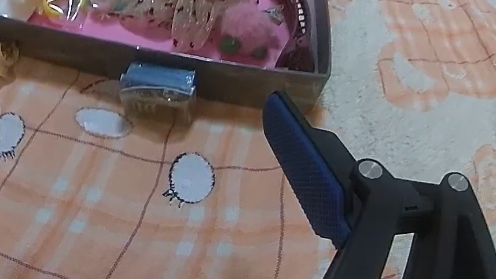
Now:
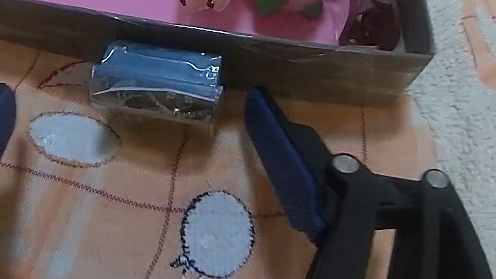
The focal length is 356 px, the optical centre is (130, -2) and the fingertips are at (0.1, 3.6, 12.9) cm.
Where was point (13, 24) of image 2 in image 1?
[60, 50]
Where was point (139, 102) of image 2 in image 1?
[147, 95]
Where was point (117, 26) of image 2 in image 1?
[133, 52]
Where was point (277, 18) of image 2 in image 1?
[236, 58]
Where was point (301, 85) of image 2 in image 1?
[245, 93]
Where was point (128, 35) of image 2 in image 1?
[141, 57]
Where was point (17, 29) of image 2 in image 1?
[63, 54]
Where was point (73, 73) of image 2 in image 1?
[103, 85]
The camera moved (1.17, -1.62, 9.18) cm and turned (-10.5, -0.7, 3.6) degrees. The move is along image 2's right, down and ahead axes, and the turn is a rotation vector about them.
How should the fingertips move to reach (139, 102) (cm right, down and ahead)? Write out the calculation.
In image 1: (147, 95)
Lens distortion: small
Without the rotation = (147, 95) rotated by (10.5, 0.7, -3.6) degrees = (155, 26)
Disparity in y = 26 − 102 = -76 px
Pixels from centre = 26 − (-2) = 28 px
Depth = (focal length × move down − pixels from centre × move ahead) ÷ disparity = (356 × (-1.62) − 28 × 9.18) ÷ (-76) = (-576.72 − 257.04) ÷ (-76) = -833.76 ÷ (-76) = 11.0 cm
Right of the camera = (x − centre x) × depth ÷ focal length = (139 − 130) × 11.0 ÷ 356 = 0.3 cm
Down from the camera = (y − centre y) × depth ÷ focal length = (102 − (-2)) × 11.0 ÷ 356 = 3.2 cm
From the fingertips = (right, down, depth) − fingertips = (0.3, 3.2, 11.0) − (0.1, 3.6, 12.9) = (0.2, -0.4, -1.9) cm
Between the fingers? yes
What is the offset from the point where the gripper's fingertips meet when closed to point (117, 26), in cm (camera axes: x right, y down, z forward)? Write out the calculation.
In image 1: (133, 52)
Lens distortion: small
Without the rotation = (133, 52) rotated by (10.5, 0.7, -3.6) degrees = (139, -14)
Disparity in y = -14 − 26 = -40 px
Pixels from centre = -14 − (-2) = -12 px
Depth = (focal length × move down − pixels from centre × move ahead) ÷ disparity = (356 × (-1.62) − (-12) × 9.18) ÷ (-40) = (-576.72 − (-110.16)) ÷ (-40) = -466.56 ÷ (-40) = 11.7 cm
Right of the camera = (x − centre x) × depth ÷ focal length = (117 − 130) × 11.7 ÷ 356 = -0.4 cm
Down from the camera = (y − centre y) × depth ÷ focal length = (26 − (-2)) × 11.7 ÷ 356 = 0.9 cm
From the fingertips = (right, down, depth) − fingertips = (-0.4, 0.9, 11.7) − (0.1, 3.6, 12.9) = (-0.5, -2.7, -1.2) cm
Between the fingers? no
